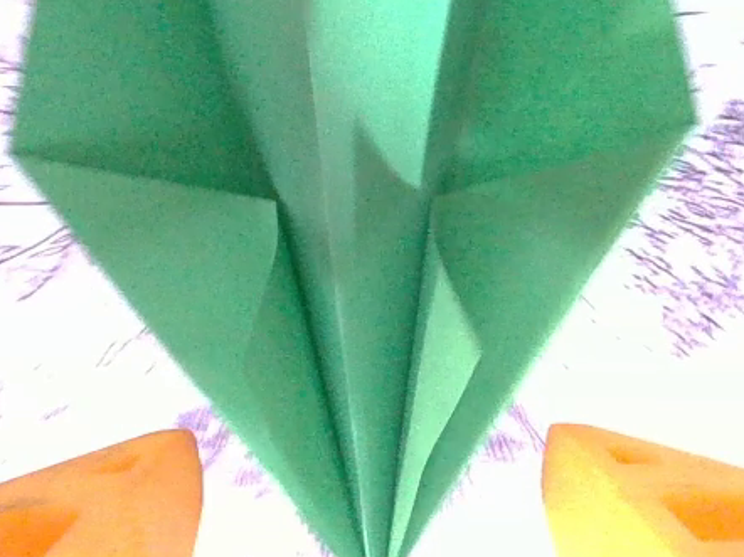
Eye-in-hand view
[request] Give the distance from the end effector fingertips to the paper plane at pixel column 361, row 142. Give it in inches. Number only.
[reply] 2.1
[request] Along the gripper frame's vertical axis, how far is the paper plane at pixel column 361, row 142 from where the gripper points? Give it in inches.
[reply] 1.3 up
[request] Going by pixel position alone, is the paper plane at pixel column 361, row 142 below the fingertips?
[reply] no
